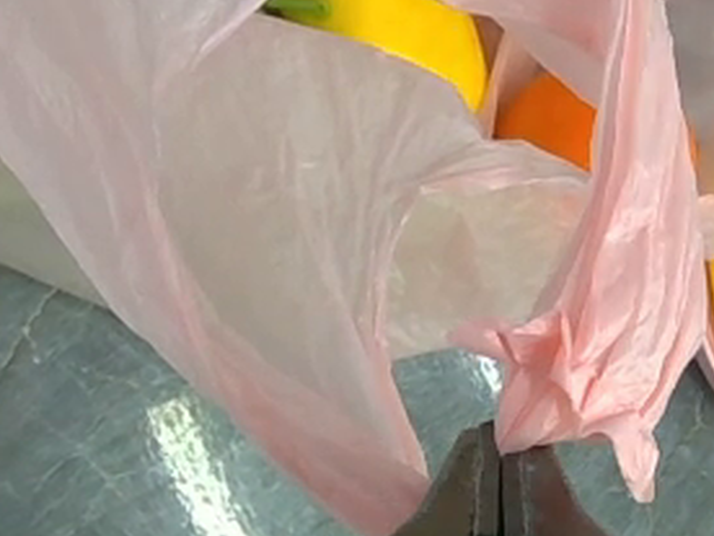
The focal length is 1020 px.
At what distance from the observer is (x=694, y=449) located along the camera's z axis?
1.540 ft

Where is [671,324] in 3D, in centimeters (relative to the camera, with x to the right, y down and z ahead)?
(4.3, 0.8, 13.6)

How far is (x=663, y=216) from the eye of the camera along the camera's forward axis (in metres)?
0.136

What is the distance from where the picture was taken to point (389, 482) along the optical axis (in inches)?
5.99

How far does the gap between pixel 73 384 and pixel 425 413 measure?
13.4 centimetres

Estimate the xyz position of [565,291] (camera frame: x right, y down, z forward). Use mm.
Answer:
(27, 3, 129)

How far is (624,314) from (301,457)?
2.40 inches

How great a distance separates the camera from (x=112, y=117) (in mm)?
190

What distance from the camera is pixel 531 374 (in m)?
0.127

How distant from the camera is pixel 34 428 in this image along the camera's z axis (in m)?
0.338

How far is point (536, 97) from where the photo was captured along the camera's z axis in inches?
15.21

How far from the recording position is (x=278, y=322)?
0.181 metres

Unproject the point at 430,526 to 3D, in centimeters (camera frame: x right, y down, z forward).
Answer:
(0.7, 2.6, 10.1)

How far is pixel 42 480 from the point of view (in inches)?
13.27
